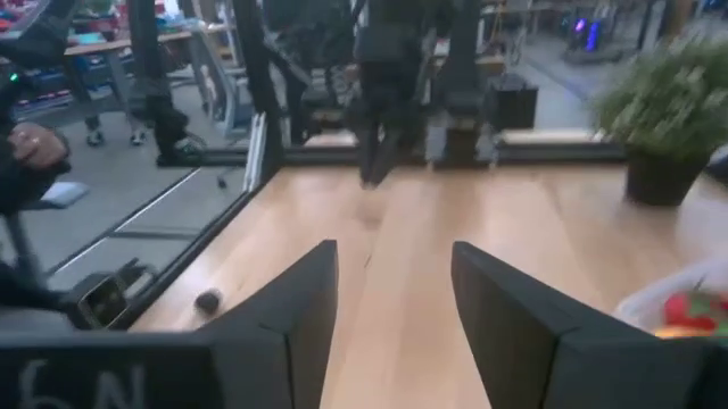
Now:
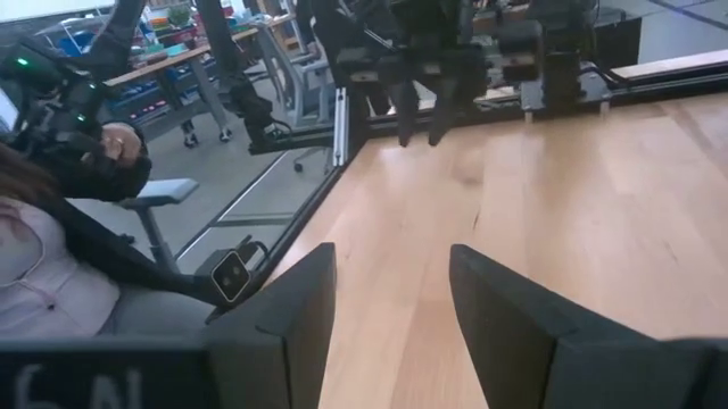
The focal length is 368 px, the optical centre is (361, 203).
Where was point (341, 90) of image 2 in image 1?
[260, 115]
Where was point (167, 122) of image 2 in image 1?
[68, 114]
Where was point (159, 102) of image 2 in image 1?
[62, 91]
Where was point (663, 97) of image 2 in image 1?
[538, 162]
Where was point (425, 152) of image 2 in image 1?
[334, 188]
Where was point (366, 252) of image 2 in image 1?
[261, 283]
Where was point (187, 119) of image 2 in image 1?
[93, 115]
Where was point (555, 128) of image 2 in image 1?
[450, 179]
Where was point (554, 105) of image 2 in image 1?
[454, 157]
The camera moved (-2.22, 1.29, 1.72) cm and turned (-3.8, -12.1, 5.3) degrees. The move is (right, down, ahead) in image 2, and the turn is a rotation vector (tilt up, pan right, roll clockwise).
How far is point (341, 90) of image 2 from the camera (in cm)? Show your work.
In image 1: (260, 115)
Lens distortion: small
Corrected for the turn = (260, 115) rotated by (3.8, 12.1, -5.3) degrees = (330, 99)
Shift in x = 330 − 341 = -11 px
Pixels from centre = 330 − 361 = -31 px
Depth = (focal length × move right − pixels from centre × move ahead) / shift = (368 × (-2.22) − (-31) × 1.72) / (-11) = (-816.96 − (-53.32)) / (-11) = -763.64 / (-11) = 69.4 cm
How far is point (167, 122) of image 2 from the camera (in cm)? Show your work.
In image 1: (68, 114)
Lens distortion: small
Corrected for the turn = (68, 114) rotated by (3.8, 12.1, -5.3) degrees = (168, 122)
Shift in x = 168 − 167 = 1 px, too small to triangulate
Depth ≈ 475.6 cm
